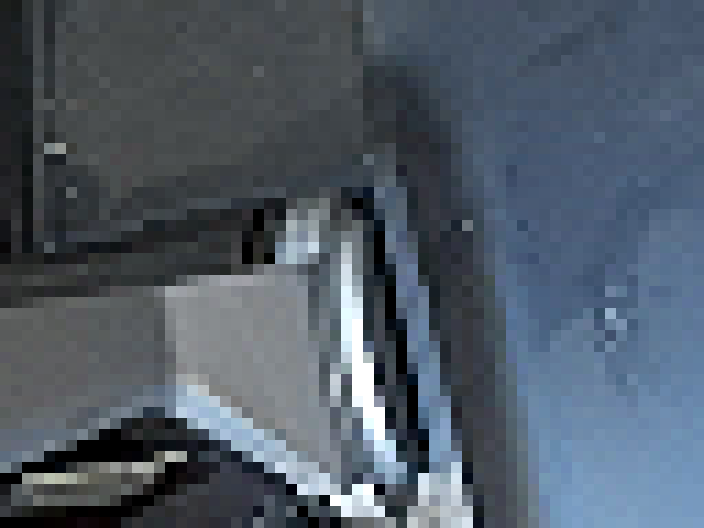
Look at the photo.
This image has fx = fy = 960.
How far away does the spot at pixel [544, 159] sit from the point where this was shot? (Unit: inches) Roughly 15.6 inches.
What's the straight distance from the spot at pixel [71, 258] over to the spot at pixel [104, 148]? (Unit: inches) It's about 4.8 inches.
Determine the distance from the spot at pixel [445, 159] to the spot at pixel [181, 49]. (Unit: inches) Approximately 6.2 inches.
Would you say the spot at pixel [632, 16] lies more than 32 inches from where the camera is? no
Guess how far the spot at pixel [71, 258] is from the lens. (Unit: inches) Maybe 14.6 inches.
